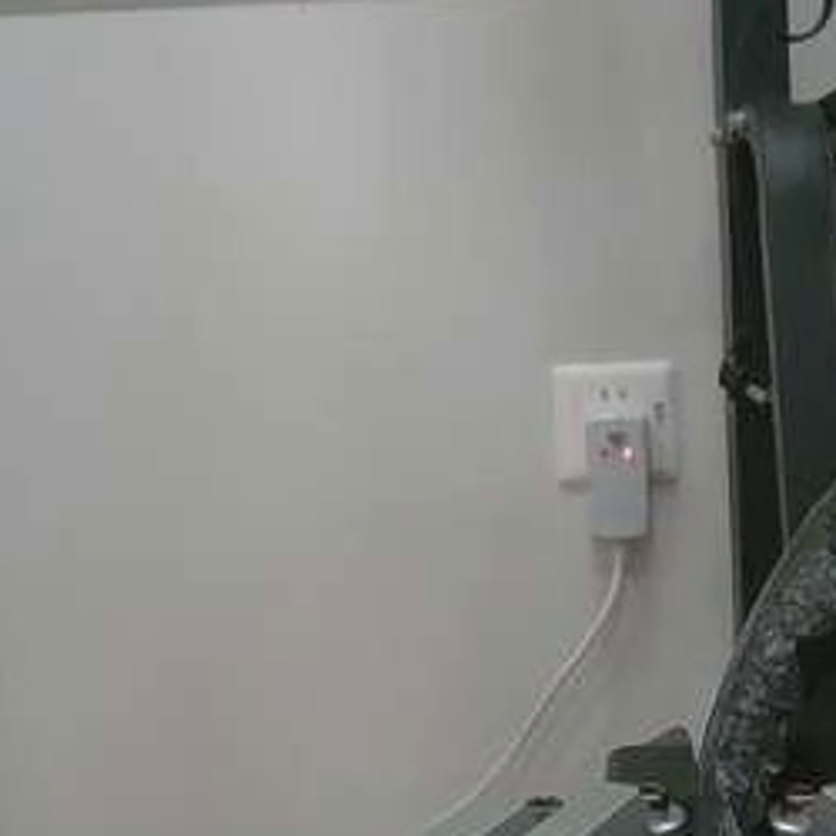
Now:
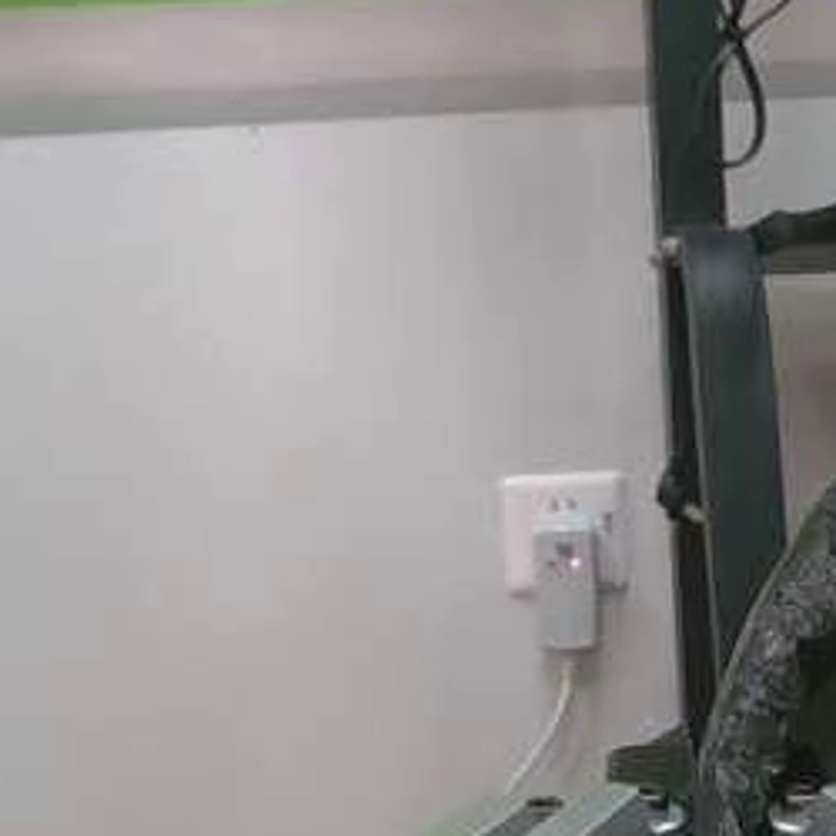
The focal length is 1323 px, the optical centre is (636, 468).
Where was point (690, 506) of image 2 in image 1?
[753, 387]
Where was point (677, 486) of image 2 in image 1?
[739, 366]
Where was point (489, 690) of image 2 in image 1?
[540, 580]
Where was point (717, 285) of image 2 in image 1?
[783, 163]
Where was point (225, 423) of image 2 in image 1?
[275, 309]
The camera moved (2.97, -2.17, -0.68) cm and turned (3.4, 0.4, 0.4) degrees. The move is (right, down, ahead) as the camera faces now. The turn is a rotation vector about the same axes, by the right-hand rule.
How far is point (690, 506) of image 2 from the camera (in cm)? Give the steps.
Match in image 1: (753, 387)
Lens distortion: small
Without the rotation = (753, 387) rotated by (-3.4, -0.4, -0.4) degrees = (743, 465)
Shift in x = 743 - 690 = 53 px
Pixels from centre = 743 - 636 = 107 px
Depth = (focal length * move right - pixels from centre * move ahead) / shift = (1323 * 2.97 - 107 * (-0.68)) / 53 = (3929.31 - (-72.76)) / 53 = 4002.07 / 53 = 75.5 cm
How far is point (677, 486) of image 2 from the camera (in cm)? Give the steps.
Match in image 1: (739, 366)
Lens distortion: small
Without the rotation = (739, 366) rotated by (-3.4, -0.4, -0.4) degrees = (729, 444)
Shift in x = 729 - 677 = 52 px
Pixels from centre = 729 - 636 = 93 px
Depth = (focal length * move right - pixels from centre * move ahead) / shift = (1323 * 2.97 - 93 * (-0.68)) / 52 = (3929.31 - (-63.24)) / 52 = 3992.55 / 52 = 76.8 cm
